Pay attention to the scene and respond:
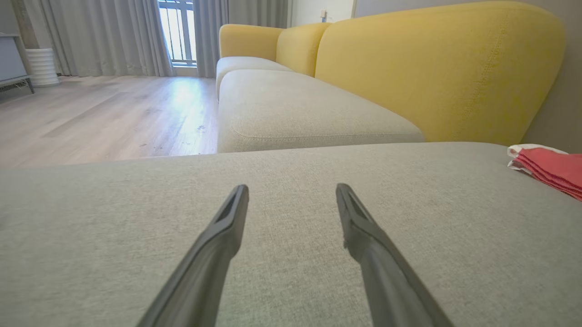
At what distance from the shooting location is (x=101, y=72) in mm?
2876

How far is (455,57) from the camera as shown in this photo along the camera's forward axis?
1.878ft

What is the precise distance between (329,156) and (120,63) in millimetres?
3775

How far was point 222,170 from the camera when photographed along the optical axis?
0.254 meters

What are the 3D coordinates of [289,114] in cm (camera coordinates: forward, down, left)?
(55.9, -14.8, 0.3)

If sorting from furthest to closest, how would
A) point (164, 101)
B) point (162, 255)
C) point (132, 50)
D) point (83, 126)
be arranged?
1. point (132, 50)
2. point (164, 101)
3. point (83, 126)
4. point (162, 255)

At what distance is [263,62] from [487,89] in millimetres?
1597

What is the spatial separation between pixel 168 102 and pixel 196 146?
1027 mm

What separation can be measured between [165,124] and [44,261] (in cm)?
153.0

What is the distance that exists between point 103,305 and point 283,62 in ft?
7.701

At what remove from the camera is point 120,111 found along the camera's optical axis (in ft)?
5.347

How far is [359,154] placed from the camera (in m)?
0.333

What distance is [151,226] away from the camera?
168mm

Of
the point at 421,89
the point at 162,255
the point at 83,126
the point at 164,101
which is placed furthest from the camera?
the point at 164,101

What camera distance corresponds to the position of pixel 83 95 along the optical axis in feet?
6.355

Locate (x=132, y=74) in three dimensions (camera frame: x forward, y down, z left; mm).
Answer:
(2988, -1371, 2178)

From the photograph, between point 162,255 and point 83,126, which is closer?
point 162,255

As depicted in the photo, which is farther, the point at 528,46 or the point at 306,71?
the point at 306,71

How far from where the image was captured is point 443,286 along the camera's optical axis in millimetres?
140

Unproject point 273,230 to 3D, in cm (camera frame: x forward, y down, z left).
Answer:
(17.2, 4.4, 1.3)

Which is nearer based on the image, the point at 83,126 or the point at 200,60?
the point at 83,126

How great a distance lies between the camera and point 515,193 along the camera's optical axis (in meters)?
0.253

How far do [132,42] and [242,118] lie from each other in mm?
3395
